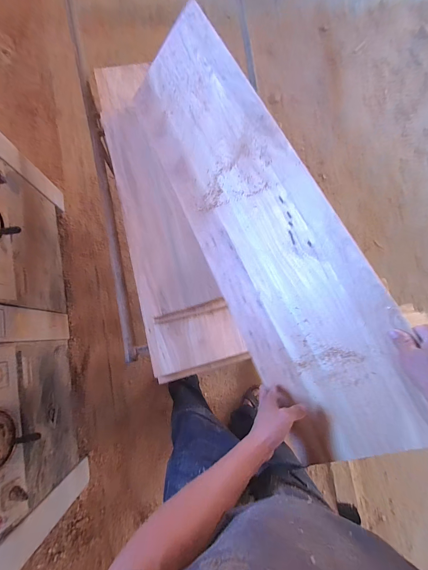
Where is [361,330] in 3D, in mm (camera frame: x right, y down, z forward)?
(277, 89, 475)

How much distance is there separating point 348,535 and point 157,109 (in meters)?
1.067

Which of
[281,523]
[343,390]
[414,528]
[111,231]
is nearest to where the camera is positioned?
[281,523]

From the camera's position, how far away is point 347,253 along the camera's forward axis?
0.492 m

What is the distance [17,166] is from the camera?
3.646 feet

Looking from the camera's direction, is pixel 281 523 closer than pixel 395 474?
Yes

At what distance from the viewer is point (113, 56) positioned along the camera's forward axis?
1.509m

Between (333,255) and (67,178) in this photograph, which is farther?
(67,178)

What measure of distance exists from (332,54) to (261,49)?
44.0cm

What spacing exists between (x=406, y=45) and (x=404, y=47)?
1.7cm

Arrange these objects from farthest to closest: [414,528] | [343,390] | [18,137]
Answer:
[18,137] > [414,528] > [343,390]

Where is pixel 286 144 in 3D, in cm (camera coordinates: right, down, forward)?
(15.8, -30.2, 58.0)

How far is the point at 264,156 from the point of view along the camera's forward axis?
2.001ft

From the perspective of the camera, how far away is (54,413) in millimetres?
1022

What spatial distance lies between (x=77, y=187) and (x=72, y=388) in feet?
3.400

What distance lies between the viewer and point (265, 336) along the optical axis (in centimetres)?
59.6

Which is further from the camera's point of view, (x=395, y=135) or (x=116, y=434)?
(x=395, y=135)

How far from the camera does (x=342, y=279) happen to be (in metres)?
0.497

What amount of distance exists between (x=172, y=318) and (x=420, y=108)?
1.954 metres

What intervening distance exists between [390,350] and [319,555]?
1.058 ft

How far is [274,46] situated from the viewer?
1.649m

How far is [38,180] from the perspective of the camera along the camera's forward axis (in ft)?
4.109

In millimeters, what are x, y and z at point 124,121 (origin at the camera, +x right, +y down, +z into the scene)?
(-290, -532, 897)
